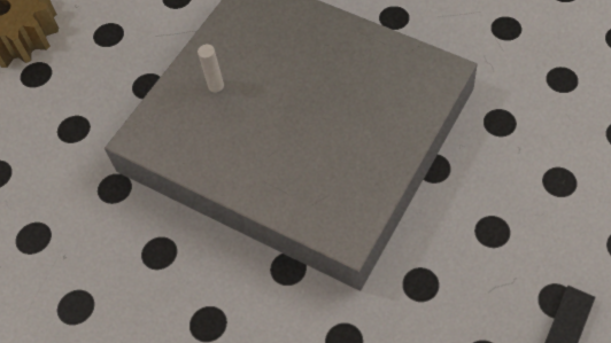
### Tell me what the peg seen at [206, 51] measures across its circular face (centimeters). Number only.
0.7

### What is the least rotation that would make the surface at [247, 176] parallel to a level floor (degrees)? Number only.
0

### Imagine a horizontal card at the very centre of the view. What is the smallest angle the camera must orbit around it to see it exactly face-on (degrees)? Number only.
30

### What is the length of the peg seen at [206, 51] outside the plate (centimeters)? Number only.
2.4

